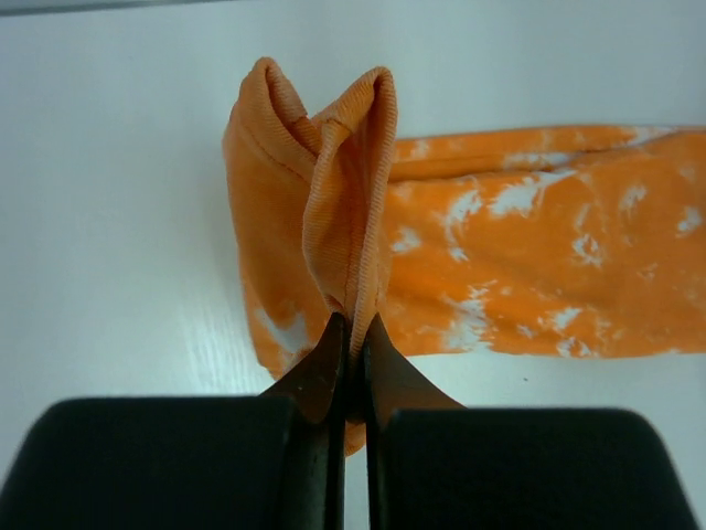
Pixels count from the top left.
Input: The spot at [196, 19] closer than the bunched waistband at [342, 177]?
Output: Nope
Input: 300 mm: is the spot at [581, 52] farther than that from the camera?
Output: Yep
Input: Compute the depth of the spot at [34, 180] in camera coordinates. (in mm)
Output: Its depth is about 315 mm.
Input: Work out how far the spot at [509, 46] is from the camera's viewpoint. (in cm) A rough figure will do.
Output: About 38 cm from the camera.
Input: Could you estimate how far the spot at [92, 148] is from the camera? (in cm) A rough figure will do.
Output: It's about 32 cm away.
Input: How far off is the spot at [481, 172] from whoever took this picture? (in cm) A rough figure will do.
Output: It's about 38 cm away.
